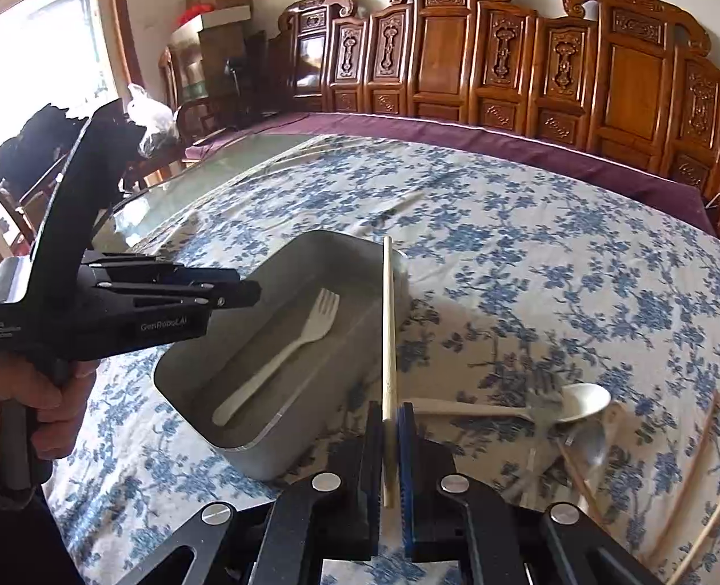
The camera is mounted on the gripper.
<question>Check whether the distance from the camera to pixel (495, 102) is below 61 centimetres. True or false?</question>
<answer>false</answer>
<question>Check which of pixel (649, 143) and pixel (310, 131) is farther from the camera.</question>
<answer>pixel (310, 131)</answer>
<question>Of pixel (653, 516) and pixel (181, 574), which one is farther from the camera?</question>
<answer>pixel (653, 516)</answer>
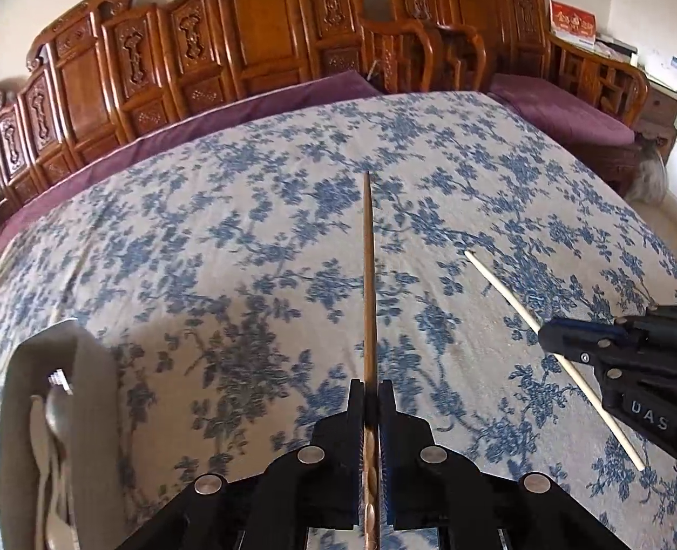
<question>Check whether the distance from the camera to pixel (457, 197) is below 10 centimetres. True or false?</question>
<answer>false</answer>
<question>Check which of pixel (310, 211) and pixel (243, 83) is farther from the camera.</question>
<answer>pixel (243, 83)</answer>
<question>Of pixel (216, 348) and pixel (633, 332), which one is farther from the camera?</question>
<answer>pixel (216, 348)</answer>
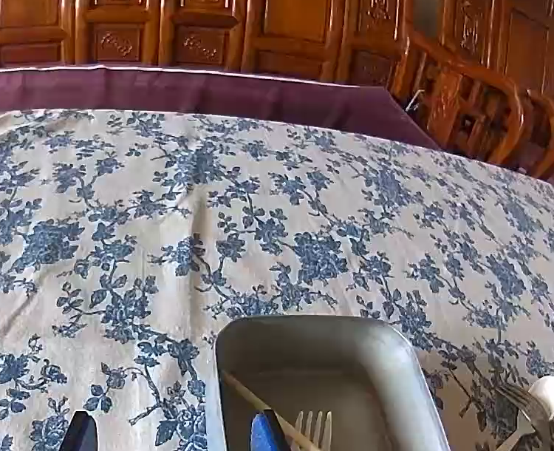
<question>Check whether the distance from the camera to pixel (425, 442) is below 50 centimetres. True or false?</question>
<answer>true</answer>
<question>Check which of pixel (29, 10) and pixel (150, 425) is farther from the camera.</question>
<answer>pixel (29, 10)</answer>
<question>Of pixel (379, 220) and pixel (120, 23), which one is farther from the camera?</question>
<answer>pixel (120, 23)</answer>
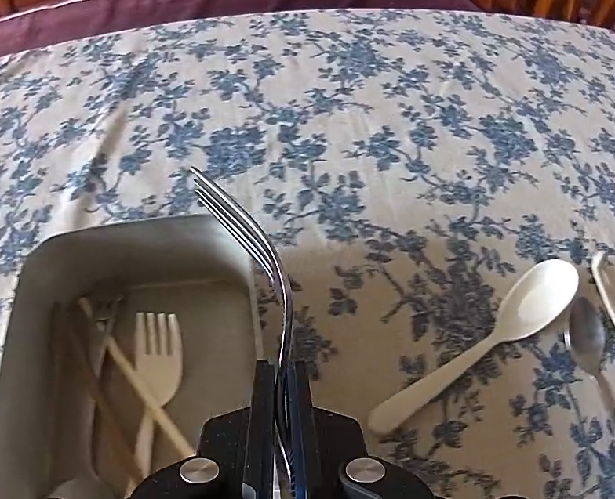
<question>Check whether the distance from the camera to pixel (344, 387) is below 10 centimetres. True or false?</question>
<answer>false</answer>
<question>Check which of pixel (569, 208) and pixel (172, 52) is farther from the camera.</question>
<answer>pixel (172, 52)</answer>
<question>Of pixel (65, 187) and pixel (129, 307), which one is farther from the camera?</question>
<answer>pixel (65, 187)</answer>
